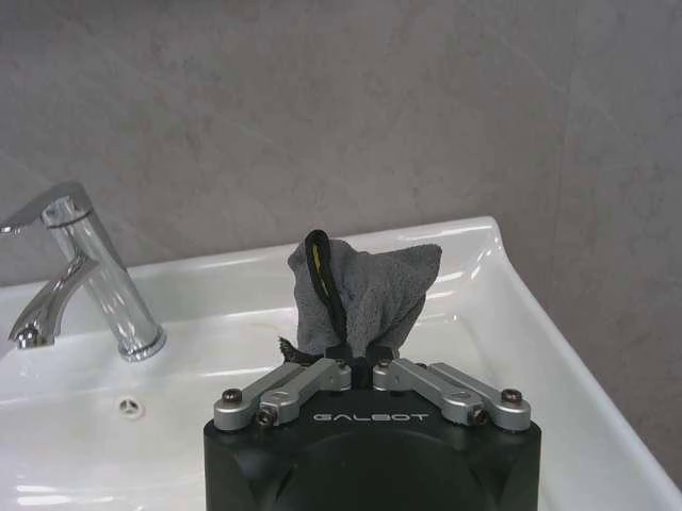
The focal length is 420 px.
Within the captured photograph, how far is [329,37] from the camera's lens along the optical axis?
1.217ft

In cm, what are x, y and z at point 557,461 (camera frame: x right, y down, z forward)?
(14.4, 13.0, 26.4)

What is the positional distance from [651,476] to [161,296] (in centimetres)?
45.3

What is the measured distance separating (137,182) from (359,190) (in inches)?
9.17

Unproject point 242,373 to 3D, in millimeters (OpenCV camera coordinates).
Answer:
(-90, 111, 404)

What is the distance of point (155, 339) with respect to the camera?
0.446 m

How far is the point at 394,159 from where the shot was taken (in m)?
0.428

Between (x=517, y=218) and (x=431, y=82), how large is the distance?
0.604ft

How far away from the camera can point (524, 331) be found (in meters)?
0.348

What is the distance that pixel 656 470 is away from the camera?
0.739ft

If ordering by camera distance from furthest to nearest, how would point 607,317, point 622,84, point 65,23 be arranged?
point 607,317, point 622,84, point 65,23

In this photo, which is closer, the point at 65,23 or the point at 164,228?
the point at 65,23

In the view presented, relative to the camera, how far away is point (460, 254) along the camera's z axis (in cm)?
44.1

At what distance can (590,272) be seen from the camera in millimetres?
505

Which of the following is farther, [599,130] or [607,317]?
[607,317]

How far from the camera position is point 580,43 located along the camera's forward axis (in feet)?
1.240

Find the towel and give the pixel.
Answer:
[368,289]

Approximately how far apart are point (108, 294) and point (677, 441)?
84.1 centimetres

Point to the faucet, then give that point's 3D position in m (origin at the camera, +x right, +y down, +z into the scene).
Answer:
(91, 275), at (-0.223, 0.014, 0.378)
